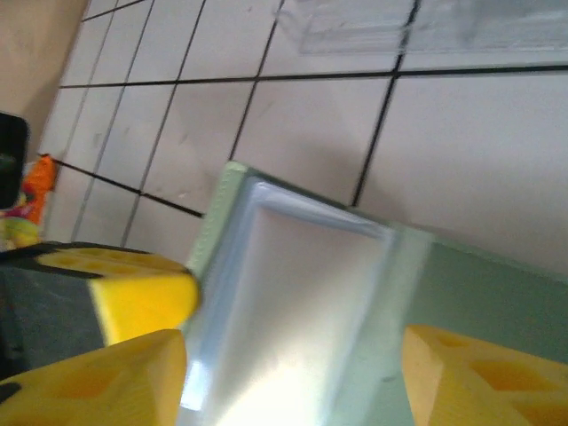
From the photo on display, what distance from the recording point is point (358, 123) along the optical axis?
0.18 m

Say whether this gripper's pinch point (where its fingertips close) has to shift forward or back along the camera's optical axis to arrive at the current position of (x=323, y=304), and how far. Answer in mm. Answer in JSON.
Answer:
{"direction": "forward", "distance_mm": 65}

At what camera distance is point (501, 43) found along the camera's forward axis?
0.14m

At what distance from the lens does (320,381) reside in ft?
0.50

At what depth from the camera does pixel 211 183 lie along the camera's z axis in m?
0.24

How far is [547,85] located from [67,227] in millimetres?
414

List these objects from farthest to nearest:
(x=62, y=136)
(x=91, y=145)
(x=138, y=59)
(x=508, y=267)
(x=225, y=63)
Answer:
(x=62, y=136) → (x=91, y=145) → (x=138, y=59) → (x=225, y=63) → (x=508, y=267)

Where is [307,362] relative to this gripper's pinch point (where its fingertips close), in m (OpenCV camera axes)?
(0.009, 0.030, 0.063)

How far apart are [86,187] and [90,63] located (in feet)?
0.60

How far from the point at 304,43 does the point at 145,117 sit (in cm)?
17.4

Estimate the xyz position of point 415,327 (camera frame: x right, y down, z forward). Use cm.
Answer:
(3.2, 2.7, 8.6)

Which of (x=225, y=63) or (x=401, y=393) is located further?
(x=225, y=63)

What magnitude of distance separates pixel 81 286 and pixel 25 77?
0.57 meters

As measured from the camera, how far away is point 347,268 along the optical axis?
15.8 cm

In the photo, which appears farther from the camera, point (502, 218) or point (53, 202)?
point (53, 202)

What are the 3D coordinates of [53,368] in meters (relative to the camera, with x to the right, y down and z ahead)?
(-0.046, 0.031, 0.070)

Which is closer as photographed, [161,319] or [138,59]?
[161,319]

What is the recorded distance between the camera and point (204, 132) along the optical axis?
0.26 meters

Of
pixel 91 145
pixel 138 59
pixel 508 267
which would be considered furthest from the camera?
pixel 91 145

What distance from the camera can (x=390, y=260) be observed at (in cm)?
15.5

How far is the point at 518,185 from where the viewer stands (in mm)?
131

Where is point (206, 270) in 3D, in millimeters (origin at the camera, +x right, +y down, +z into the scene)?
(-32, 22, 144)

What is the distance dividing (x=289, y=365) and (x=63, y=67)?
1.794 ft

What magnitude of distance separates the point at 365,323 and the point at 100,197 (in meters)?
0.29

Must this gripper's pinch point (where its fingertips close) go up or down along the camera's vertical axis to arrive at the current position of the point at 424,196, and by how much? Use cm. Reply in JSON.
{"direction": "up", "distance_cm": 4.3}

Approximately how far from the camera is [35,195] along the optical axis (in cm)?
39.8

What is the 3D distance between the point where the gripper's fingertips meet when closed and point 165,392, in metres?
0.03
